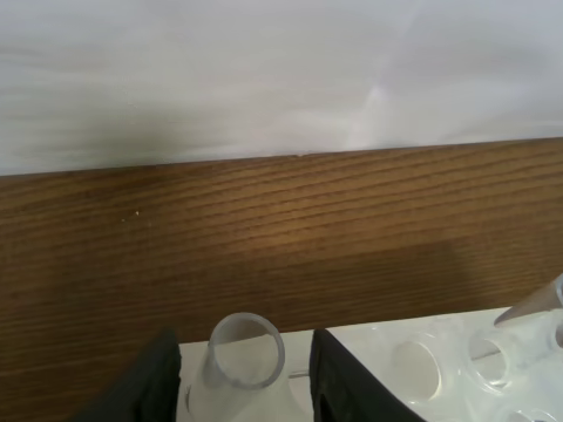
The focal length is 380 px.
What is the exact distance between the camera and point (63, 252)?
0.213m

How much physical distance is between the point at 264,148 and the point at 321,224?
0.067 m

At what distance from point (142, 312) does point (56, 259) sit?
6.2 cm

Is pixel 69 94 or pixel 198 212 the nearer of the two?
pixel 69 94

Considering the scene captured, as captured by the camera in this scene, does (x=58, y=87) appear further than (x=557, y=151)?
No

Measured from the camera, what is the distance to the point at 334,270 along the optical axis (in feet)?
0.769

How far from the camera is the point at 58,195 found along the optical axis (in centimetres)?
23.2

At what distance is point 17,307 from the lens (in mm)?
193

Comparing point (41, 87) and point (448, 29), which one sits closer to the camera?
point (41, 87)

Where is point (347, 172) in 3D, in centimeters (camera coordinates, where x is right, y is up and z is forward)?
(4.6, 2.7, 27.5)

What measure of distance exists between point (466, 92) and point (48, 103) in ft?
0.836

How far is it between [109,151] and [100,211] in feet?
0.133

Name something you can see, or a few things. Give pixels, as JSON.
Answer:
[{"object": "end tube", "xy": [249, 351]}]

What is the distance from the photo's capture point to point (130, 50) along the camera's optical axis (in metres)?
0.182

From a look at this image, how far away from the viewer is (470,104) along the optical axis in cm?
27.0

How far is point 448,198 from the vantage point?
27.8 cm

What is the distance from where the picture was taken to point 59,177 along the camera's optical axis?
0.239 metres

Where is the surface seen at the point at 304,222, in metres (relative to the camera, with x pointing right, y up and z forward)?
(0.014, -0.007, 0.248)
